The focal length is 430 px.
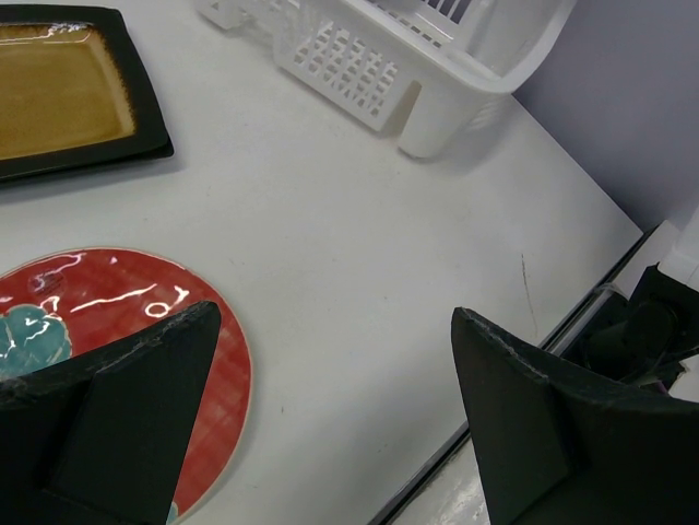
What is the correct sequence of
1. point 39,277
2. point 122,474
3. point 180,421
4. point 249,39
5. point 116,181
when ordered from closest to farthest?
1. point 122,474
2. point 180,421
3. point 39,277
4. point 116,181
5. point 249,39

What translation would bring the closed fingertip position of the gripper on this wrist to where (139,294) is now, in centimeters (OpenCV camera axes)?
(-16.0, 0.6, 18.8)

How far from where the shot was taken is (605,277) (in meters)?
0.533

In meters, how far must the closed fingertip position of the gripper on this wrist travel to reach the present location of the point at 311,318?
0.245

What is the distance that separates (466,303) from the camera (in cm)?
45.0

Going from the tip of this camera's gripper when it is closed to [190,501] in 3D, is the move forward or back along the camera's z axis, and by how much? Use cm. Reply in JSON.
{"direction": "forward", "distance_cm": 13.5}

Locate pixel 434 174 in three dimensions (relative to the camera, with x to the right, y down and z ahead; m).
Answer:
(0.103, -0.112, 0.521)

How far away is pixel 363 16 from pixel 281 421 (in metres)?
0.365

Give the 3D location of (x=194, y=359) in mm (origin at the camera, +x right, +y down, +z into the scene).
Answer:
(-47, 28, 129)

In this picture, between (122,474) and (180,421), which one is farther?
(180,421)

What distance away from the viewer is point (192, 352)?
0.127 m

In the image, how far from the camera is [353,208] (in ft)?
1.512

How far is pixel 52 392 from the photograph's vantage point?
0.069 metres

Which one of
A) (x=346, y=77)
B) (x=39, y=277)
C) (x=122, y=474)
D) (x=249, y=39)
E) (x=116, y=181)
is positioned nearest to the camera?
(x=122, y=474)

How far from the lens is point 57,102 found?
0.389m

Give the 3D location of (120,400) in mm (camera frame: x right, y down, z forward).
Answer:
(-46, 27, 86)

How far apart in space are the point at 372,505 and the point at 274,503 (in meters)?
0.078

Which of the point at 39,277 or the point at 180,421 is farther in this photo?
the point at 39,277

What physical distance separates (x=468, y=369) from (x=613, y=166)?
2.063 ft

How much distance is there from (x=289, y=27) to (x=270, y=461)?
422mm

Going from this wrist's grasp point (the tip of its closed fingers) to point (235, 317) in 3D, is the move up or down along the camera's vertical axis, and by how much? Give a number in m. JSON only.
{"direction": "down", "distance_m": 0.024}

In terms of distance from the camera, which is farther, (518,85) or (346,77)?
(346,77)

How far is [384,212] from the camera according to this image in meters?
0.471

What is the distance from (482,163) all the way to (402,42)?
221mm

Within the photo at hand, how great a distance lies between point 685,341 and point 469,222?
0.234 metres

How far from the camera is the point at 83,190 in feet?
1.244

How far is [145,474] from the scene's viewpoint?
0.098 metres
